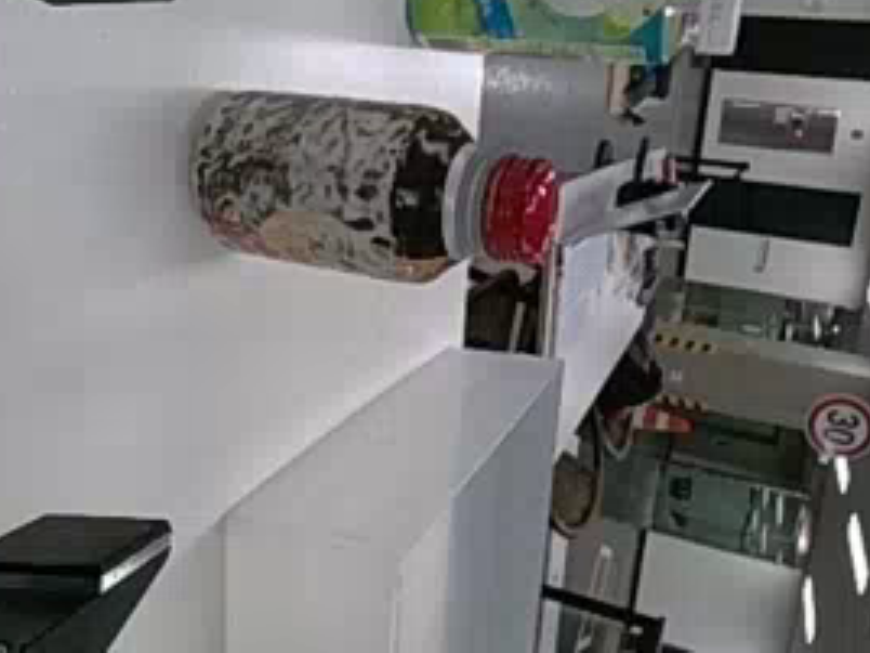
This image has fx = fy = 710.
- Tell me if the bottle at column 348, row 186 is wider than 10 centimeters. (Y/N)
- N
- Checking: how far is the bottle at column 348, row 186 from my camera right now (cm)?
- 23 centimeters
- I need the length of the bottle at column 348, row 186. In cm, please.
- 13 centimeters
